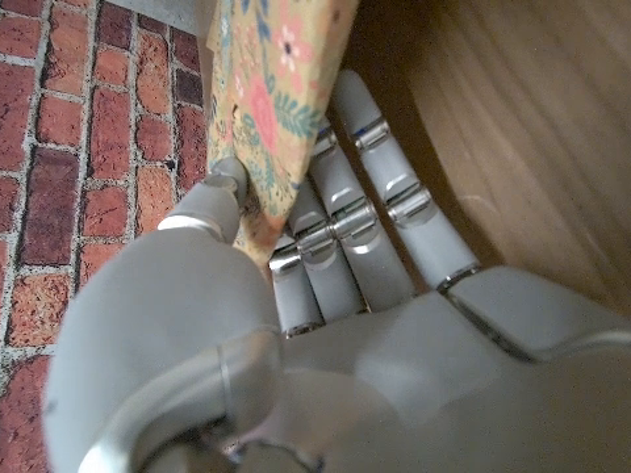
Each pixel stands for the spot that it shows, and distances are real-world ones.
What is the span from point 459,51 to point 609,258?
4.03 inches

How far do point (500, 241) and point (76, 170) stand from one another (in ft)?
1.869

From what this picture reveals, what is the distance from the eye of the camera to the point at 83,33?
21.61 inches

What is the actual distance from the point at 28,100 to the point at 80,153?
0.108m

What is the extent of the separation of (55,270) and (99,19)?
0.482 meters

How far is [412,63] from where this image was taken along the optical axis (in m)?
0.168

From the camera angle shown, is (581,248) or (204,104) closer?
(581,248)

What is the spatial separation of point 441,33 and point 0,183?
1.843 feet

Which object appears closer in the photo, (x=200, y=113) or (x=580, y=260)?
(x=580, y=260)

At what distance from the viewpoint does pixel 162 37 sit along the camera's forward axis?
2.098 feet

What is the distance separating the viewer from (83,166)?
46.1 cm

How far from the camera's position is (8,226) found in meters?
0.382

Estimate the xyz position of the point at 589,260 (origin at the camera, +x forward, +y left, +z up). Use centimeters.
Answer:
(10.6, -9.5, -0.8)

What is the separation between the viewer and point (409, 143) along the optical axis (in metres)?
0.170

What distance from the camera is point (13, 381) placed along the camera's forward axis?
0.328 m

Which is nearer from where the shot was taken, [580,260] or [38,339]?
[580,260]

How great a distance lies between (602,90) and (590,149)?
0.058 feet

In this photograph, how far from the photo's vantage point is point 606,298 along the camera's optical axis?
0.334 feet

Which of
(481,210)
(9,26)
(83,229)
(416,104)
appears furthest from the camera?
(9,26)

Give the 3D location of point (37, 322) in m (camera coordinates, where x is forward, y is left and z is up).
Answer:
(0.358, 0.355, -0.101)

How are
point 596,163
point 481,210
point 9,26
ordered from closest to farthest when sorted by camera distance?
point 596,163 → point 481,210 → point 9,26

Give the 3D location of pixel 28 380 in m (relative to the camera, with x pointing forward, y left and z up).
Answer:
(0.335, 0.344, -0.159)

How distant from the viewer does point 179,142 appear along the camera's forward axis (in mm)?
561
